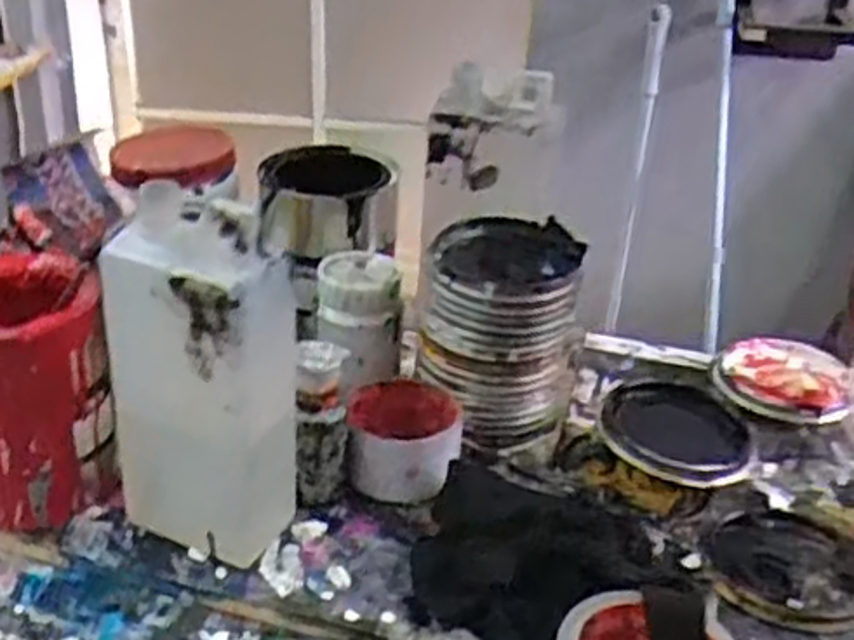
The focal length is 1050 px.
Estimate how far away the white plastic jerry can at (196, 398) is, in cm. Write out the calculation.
Endpoints: (187, 188), (224, 561)
Real size: about 21.9 cm
Apparent size = sqrt((224 - 187)^2 + (561 - 188)^2) = 375 px
Depth = focal length * real size / apparent size = 1050 * 21.9 / 375 = 61.3 cm
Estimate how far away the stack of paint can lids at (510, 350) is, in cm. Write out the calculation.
Endpoints: (503, 216), (503, 456)
Real size: about 16.9 cm
Apparent size = 456 - 216 = 240 px
Depth = focal length * real size / apparent size = 1050 * 16.9 / 240 = 73.9 cm
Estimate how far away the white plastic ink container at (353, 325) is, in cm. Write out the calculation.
Endpoints: (345, 251), (345, 400)
Real size: about 11.0 cm
Apparent size = 400 - 251 = 149 px
Depth = focal length * real size / apparent size = 1050 * 11.0 / 149 = 77.5 cm
